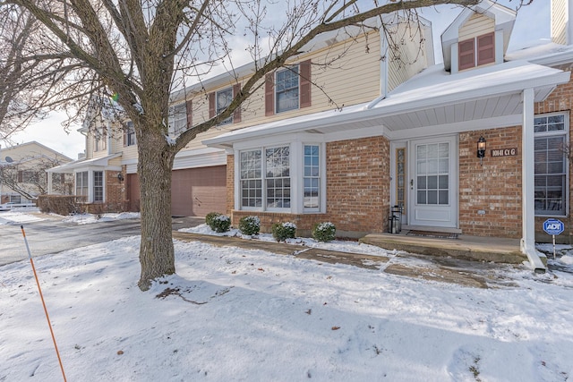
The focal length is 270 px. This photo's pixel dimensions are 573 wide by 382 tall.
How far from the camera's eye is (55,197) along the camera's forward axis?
14.8 m

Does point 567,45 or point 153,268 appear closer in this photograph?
point 153,268

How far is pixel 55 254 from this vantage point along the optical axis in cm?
613

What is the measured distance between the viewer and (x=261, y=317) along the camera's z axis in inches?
111

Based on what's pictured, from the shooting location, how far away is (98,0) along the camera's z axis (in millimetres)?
4344

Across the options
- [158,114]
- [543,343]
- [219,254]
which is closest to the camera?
[543,343]

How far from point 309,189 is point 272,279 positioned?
3.84 meters

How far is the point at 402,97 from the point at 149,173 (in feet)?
18.0

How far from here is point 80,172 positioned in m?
16.4

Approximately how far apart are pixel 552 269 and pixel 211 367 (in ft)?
16.8

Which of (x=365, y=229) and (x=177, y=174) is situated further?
(x=177, y=174)

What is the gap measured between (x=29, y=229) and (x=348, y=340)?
41.6 ft

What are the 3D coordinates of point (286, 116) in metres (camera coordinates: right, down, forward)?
(0.01, -2.42, 8.73)

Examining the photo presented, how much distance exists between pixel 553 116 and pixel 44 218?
63.2 feet

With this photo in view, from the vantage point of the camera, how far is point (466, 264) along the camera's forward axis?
4.44 meters

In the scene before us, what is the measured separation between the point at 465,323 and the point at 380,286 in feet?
3.34

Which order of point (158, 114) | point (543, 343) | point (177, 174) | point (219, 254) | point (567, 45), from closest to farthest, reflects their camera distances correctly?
point (543, 343), point (158, 114), point (219, 254), point (567, 45), point (177, 174)

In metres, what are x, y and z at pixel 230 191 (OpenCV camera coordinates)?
(-1.91, 0.00, 9.16)

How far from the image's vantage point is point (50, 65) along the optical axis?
4.21 meters

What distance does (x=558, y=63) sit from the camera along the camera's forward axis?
5.81m

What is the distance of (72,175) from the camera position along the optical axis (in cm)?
2239

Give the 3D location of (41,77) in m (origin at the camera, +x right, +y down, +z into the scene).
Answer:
(-3.51, -1.63, 3.84)

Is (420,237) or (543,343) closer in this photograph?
(543,343)
